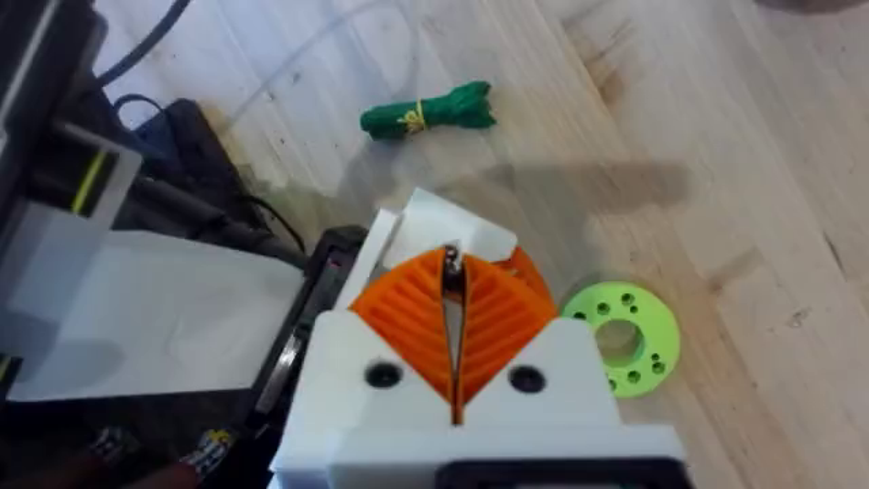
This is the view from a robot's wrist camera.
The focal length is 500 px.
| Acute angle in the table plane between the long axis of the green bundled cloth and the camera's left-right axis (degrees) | 10 |
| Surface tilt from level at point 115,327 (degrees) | 66 |
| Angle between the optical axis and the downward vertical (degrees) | 12 |
